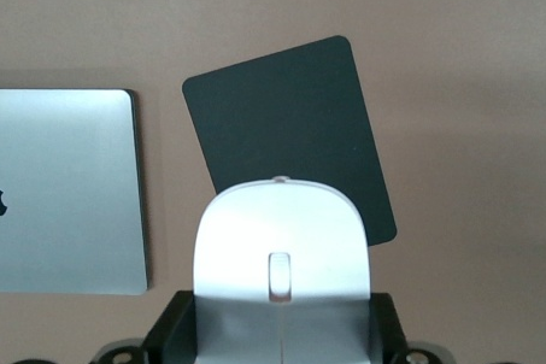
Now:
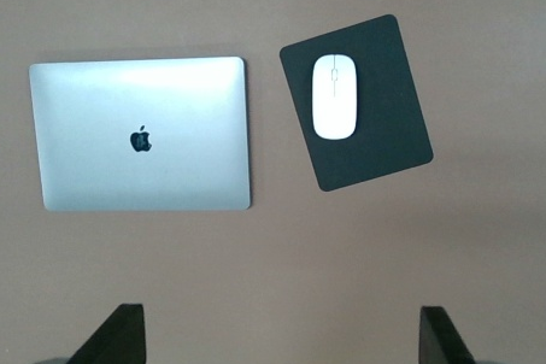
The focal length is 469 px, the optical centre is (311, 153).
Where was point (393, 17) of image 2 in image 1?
[345, 40]
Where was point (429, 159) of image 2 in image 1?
[391, 237]
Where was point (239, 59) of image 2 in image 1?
[124, 94]
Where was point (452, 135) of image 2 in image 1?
[424, 205]
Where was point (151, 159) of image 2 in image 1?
[7, 226]
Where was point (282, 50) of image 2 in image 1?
[187, 81]
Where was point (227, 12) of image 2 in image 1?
[106, 24]
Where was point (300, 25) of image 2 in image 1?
[213, 47]
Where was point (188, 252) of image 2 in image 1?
[68, 344]
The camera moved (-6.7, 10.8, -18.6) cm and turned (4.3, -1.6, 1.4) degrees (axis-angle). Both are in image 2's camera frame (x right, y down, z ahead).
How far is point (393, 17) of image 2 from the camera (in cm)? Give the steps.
Match in image 1: (345, 40)
Lens distortion: small
With the camera's turn undone = (345, 40) rotated by (-4.3, 1.6, -1.4) degrees = (355, 75)
Shift in y = 75 - 17 = 58 px
Pixels from centre = 75 - 153 = -78 px
Depth = (focal length * move down - pixels from centre * move ahead) / shift = (469 * 10.8 - (-78) * (-18.6)) / 58 = (5065.2 - 1450.8) / 58 = 3614.4 / 58 = 62.3 cm
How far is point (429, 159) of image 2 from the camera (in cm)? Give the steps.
Match in image 1: (391, 237)
Lens distortion: small
With the camera's turn undone = (391, 237) rotated by (-4.3, 1.6, -1.4) degrees = (408, 272)
Shift in y = 272 - 159 = 113 px
Pixels from centre = 272 - 153 = 119 px
Depth = (focal length * move down - pixels from centre * move ahead) / shift = (469 * 10.8 - 119 * (-18.6)) / 113 = (5065.2 - (-2213.4)) / 113 = 7278.6 / 113 = 64.4 cm
